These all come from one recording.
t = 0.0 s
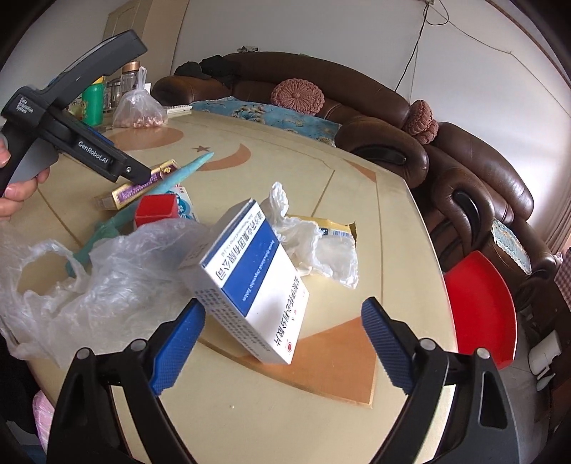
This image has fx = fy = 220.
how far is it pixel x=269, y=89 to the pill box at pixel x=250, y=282 Estimated: 70.1 inches.
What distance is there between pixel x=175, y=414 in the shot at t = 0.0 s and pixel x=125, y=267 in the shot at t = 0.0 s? Around 3.5 inches.
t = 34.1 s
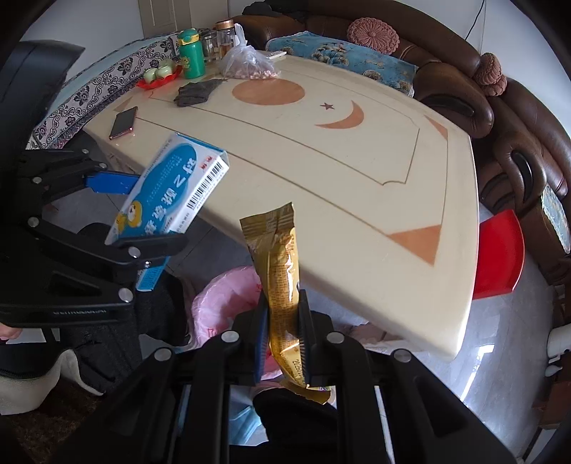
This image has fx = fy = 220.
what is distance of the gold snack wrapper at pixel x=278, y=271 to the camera Roughly 4.0 inches from the viewpoint.
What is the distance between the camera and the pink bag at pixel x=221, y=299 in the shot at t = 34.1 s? The pink bag at pixel x=221, y=299 in the shot at t = 34.1 s sits about 21.3 inches away.
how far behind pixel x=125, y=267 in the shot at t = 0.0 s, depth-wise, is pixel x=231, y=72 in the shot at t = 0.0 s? by 49.9 inches
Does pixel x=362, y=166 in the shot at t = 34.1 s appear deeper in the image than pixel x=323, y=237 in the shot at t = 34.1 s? Yes
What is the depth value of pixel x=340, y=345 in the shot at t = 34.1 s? Estimated at 2.9 inches.
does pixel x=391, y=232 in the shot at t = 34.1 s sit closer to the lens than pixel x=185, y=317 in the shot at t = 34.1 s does Yes
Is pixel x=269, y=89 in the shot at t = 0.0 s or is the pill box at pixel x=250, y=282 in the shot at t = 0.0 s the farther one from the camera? That's pixel x=269, y=89 in the shot at t = 0.0 s.
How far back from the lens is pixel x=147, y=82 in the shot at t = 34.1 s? Pixel x=147, y=82 in the shot at t = 34.1 s sits about 21.6 inches away.
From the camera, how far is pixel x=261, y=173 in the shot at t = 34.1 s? It's 14.6 inches away.
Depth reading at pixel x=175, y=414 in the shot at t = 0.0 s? About 3.4 inches.
